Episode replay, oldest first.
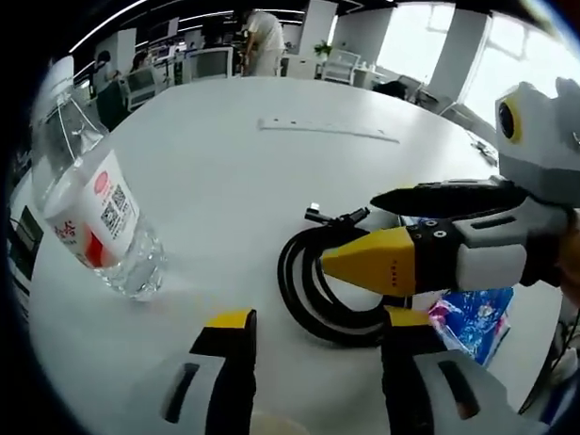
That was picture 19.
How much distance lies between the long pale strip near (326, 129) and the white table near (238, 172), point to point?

approx. 20.3 cm

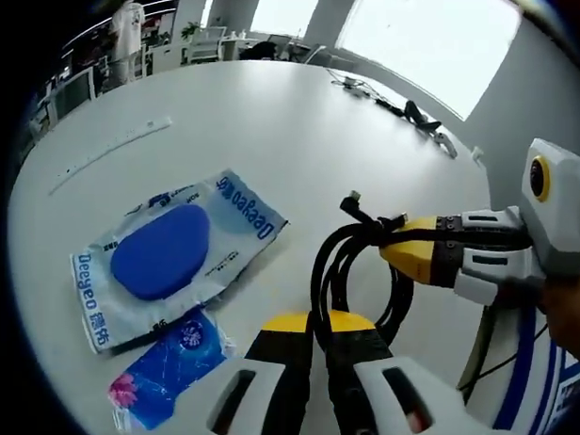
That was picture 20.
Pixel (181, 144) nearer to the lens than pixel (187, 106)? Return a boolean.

true

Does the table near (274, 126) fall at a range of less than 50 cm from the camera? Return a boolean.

true

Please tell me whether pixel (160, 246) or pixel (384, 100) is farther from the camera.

pixel (384, 100)

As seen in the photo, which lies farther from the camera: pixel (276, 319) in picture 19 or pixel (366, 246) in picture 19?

pixel (276, 319) in picture 19

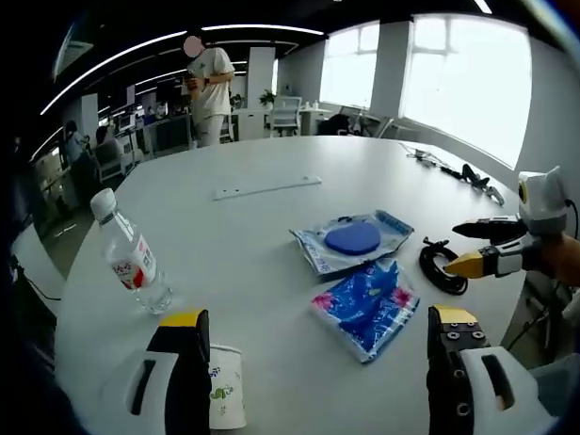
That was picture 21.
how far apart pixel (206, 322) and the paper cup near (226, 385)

approx. 8.6 cm

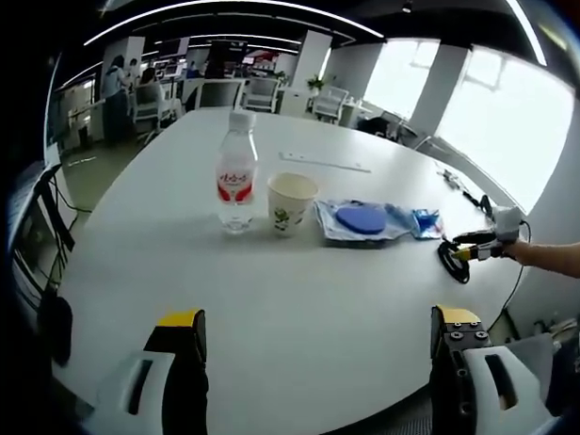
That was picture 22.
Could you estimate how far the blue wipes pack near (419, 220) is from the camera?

approx. 39.3 cm

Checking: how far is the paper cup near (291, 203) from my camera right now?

approx. 26.7 cm

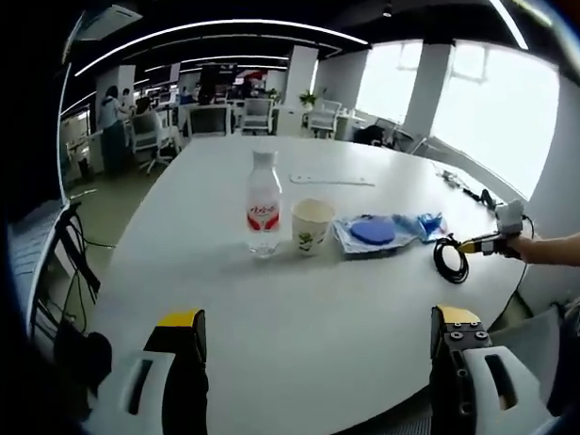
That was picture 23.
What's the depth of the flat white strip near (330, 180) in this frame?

approx. 62.8 cm

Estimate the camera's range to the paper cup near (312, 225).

approx. 30.1 cm

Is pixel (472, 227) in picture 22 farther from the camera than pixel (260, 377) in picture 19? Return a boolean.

true

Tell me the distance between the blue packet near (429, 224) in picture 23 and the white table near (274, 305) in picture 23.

approx. 43.2 cm

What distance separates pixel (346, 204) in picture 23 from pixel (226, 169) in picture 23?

approx. 40.1 cm

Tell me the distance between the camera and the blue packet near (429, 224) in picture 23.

approx. 42.6 cm

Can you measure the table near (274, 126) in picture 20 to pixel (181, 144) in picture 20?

approx. 16.1 cm

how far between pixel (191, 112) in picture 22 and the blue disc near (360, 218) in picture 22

approx. 96.6 cm

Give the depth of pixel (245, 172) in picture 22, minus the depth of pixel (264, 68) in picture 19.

-185.9 cm

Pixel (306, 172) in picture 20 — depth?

approx. 26.3 cm

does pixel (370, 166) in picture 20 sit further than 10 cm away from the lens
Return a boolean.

true

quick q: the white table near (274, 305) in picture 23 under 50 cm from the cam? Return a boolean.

true

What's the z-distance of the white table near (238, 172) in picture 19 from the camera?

approx. 23.7 cm

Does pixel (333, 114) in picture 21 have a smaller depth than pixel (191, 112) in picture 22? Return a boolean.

false

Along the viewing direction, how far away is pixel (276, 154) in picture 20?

approx. 27.5 cm

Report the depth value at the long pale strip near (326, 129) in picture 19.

approx. 34.6 cm

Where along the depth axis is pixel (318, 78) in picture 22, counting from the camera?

approx. 297.8 cm

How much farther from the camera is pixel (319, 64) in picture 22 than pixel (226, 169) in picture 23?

365.0 cm

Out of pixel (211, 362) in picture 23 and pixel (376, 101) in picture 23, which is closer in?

pixel (211, 362) in picture 23

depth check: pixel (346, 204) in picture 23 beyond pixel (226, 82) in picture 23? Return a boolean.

false

